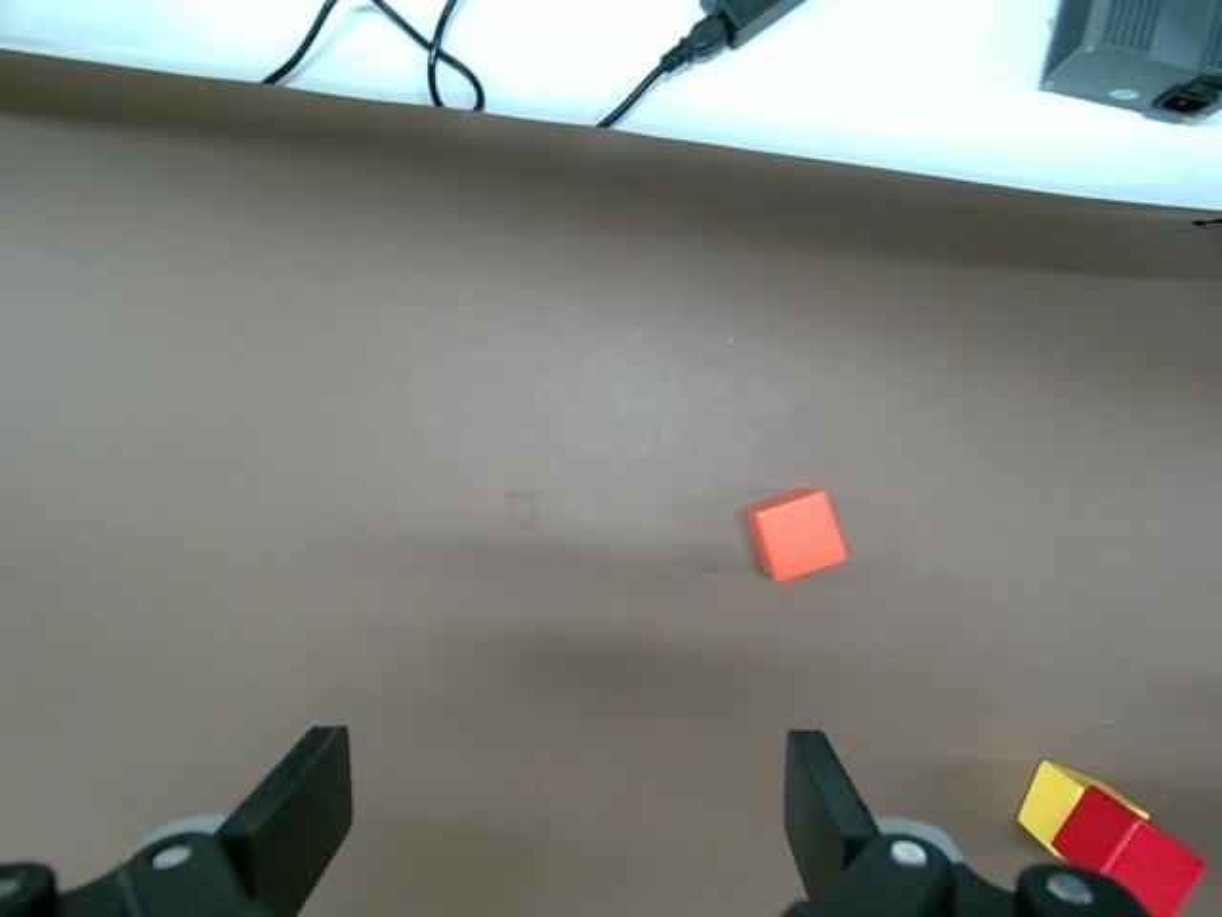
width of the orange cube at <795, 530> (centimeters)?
Just about 5.4 centimeters.

